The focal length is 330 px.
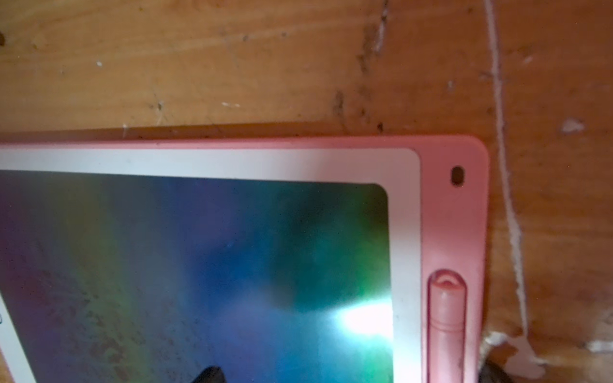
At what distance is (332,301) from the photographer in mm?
102

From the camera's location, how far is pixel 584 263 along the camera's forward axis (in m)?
0.068

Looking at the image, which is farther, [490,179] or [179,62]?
[179,62]

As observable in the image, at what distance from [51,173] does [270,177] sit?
10.9 cm

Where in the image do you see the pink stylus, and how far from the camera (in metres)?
[447,342], 0.086 metres

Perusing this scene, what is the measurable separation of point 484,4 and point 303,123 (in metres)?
0.053

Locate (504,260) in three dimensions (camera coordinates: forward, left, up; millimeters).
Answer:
(77, -52, -17)

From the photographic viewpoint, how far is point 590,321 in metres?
0.071

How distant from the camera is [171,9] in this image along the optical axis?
0.356 ft

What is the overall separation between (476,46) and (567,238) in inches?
1.87

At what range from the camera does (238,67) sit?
10.2cm

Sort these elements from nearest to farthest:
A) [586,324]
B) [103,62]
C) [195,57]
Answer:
[586,324], [195,57], [103,62]

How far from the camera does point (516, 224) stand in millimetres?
74

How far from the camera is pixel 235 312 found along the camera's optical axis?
125 millimetres

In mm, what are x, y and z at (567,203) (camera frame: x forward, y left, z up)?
(67, -61, -3)

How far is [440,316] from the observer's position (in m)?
0.085

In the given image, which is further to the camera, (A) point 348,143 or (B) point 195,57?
(B) point 195,57

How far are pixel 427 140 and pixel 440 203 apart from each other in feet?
0.050
